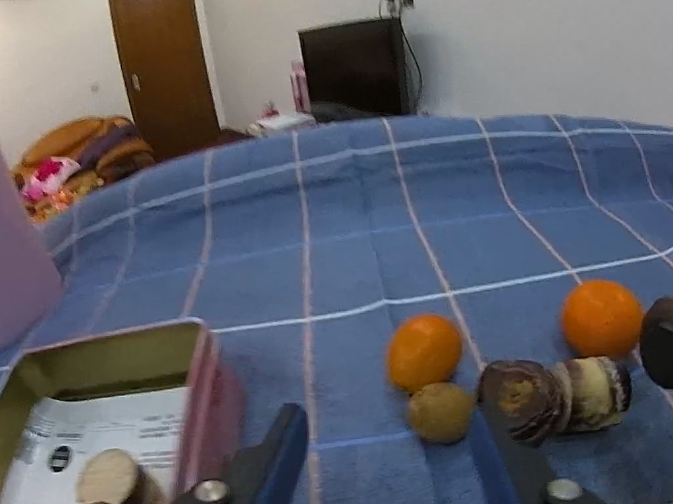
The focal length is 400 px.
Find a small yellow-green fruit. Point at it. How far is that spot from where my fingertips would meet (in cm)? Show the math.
Where the fingertips would meet: pixel (386, 415), depth ≈ 13.1 cm
Small yellow-green fruit: pixel (440, 408), depth ≈ 16.3 cm
Ahead = object depth - fingertip depth = 16.3 - 13.1 = 3.2 cm
Right of the fingertips ≈ 2.2 cm
Down from the fingertips ≈ 0.6 cm
Straight-line distance = √(ahead² + right² + down²) = √(3.2² + 2.2² + 0.6²) = 3.9 cm
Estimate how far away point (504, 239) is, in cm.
29.3
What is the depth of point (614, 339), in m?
0.178
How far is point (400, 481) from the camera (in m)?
0.156
